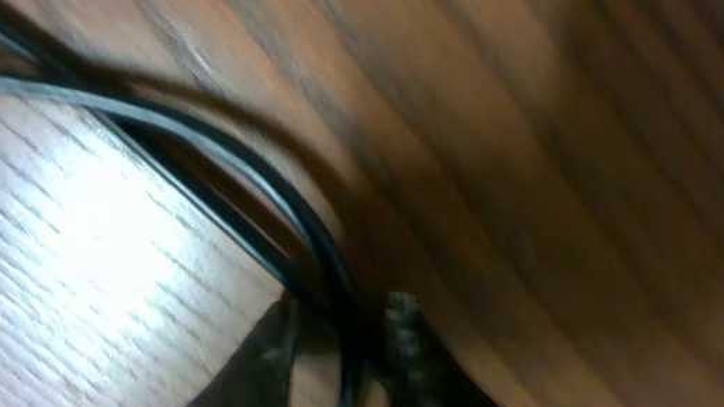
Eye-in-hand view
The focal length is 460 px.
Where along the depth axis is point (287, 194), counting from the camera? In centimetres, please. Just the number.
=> 8.8
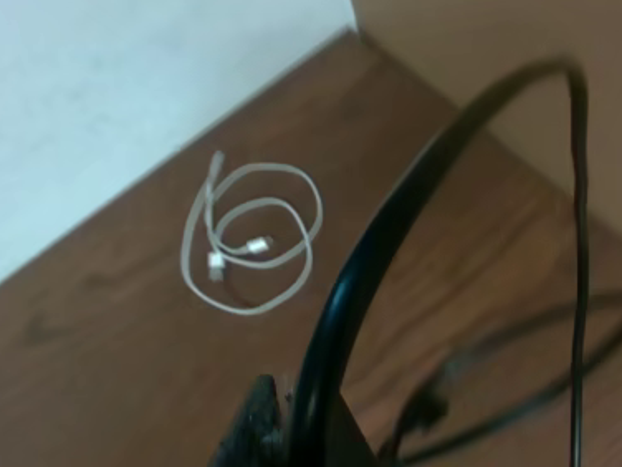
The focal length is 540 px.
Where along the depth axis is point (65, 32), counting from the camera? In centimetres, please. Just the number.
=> 42.3
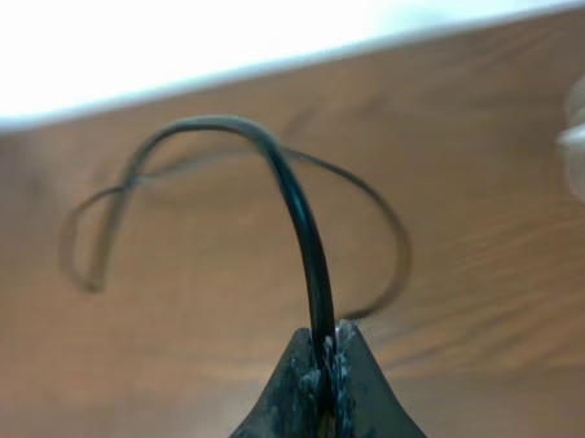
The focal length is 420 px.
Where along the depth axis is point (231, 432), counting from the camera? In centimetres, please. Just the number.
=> 40.6
